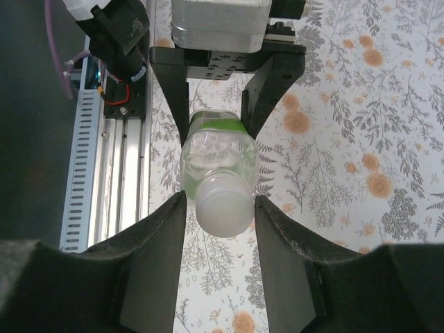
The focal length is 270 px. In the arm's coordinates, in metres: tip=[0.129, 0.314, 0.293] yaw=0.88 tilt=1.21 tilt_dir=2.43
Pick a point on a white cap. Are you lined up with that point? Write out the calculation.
White cap: at (223, 212)
Spot straight below the gripper: (220, 200)
Offset right in the image ≈ 0.002 m
Offset up in the image ≈ -0.007 m
Image right, in the arm's axes = (cos(yaw), sin(yaw)) = (cos(0.88), sin(0.88)) = (0.637, 0.771)
Image up, in the arm's axes = (-sin(yaw), cos(yaw)) = (-0.771, 0.637)
Move = offset right · image right + offset up · image up = 0.002 · (0.637, 0.771) + (-0.007) · (-0.771, 0.637) = (0.007, -0.003) m
Goal = tip + move = (0.129, 0.314) + (0.007, -0.003) = (0.136, 0.311) m
Length of the move = √(0.007² + (-0.003)²) = 0.008 m
Lined up (within 0.02 m)? 0.008 < 0.02, so yes
